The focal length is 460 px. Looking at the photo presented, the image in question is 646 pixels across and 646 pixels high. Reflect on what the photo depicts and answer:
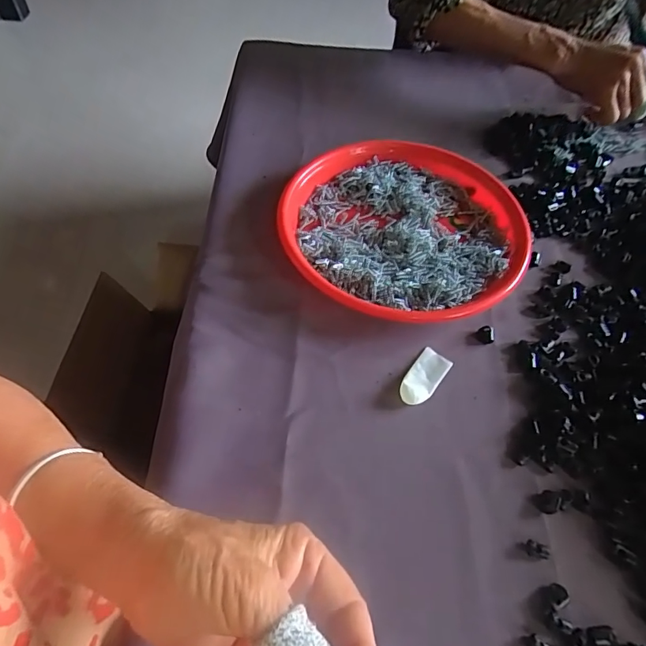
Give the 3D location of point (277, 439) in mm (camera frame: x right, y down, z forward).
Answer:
(-34, 88, 347)

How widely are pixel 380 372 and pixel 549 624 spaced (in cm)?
19.8

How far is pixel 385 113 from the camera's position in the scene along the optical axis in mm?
659

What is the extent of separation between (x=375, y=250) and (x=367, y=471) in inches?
8.13

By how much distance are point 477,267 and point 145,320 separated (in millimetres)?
561

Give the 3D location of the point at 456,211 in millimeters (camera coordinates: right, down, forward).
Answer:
(140, -117, 481)

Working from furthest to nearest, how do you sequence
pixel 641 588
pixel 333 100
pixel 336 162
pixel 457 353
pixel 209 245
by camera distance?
pixel 333 100 > pixel 336 162 > pixel 209 245 > pixel 457 353 > pixel 641 588

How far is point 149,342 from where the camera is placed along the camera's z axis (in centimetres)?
78.7

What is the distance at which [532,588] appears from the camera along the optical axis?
0.297 meters

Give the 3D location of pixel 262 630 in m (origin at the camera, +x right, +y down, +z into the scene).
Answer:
(-0.024, 0.123, 0.184)

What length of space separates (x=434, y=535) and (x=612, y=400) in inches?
6.79

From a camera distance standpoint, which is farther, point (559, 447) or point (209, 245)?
point (209, 245)

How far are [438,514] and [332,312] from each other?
0.183 metres

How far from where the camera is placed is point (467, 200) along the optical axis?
1.623ft

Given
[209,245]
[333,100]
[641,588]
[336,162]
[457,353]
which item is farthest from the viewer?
[333,100]

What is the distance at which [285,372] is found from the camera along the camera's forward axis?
0.379 metres

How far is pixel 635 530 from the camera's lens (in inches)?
12.38

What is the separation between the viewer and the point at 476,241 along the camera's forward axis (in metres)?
0.452

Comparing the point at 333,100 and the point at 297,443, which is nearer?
the point at 297,443

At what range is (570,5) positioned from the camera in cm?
60.6

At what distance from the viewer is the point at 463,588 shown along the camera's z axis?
0.972 ft

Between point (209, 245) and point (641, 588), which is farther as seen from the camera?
point (209, 245)

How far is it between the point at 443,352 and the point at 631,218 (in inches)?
10.30
